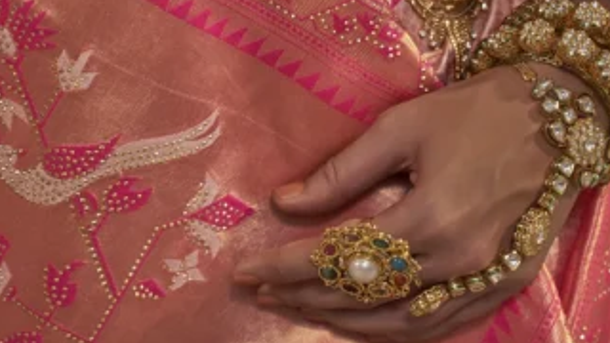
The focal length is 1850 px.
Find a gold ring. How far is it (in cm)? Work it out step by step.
Pixel: (365, 263)
Endpoints: (317, 248), (418, 279)
Size in the image = √((418 - 317)² + (279 - 248)²) = 106 px
Physical size ≈ 4.0 cm
Distance from the camera = focal length × physical size / size in the image = 1850 × 4.0 / 106 = 69.8 cm
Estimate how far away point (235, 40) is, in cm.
72.6
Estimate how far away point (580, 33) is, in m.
0.764
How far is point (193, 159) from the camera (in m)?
0.725
